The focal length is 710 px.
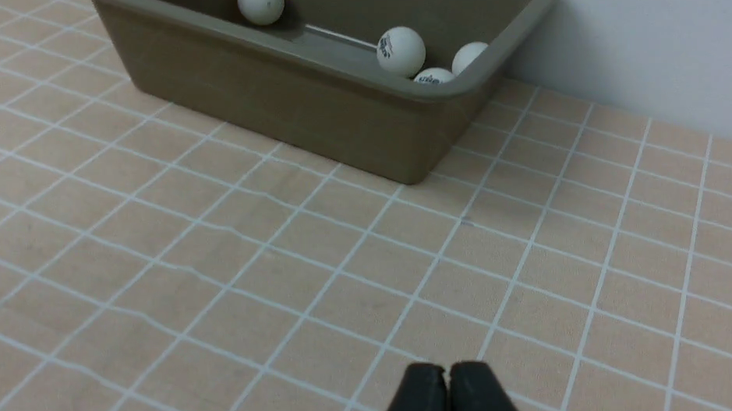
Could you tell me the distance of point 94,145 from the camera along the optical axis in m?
0.503

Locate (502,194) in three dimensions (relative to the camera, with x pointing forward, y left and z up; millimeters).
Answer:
(481, -94, 8)

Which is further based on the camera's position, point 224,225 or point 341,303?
point 224,225

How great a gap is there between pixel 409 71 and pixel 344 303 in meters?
0.252

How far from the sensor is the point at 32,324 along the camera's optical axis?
14.86 inches

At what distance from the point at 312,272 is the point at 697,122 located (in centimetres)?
35.0

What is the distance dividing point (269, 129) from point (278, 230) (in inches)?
3.94

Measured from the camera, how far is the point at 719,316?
15.59 inches

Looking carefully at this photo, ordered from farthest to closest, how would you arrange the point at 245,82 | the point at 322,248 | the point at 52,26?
the point at 52,26
the point at 245,82
the point at 322,248

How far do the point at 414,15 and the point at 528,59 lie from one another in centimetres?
10.4

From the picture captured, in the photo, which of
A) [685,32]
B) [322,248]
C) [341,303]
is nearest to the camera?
[341,303]

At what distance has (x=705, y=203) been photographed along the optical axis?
0.483 m

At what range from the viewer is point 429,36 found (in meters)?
0.608

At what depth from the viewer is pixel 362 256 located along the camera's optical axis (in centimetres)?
42.7

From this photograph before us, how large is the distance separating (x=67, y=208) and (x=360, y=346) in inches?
8.16

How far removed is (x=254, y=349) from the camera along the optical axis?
0.368 meters

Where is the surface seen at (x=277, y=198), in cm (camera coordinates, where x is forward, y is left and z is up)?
(46.8, 5.8, 0.5)

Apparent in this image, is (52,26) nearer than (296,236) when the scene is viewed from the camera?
No

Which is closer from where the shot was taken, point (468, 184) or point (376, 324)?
point (376, 324)

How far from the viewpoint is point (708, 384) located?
35.7cm

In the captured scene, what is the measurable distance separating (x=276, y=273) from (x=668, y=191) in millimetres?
283

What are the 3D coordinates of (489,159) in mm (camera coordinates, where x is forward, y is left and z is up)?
(514, -90, 34)

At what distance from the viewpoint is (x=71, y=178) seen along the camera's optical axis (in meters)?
0.473
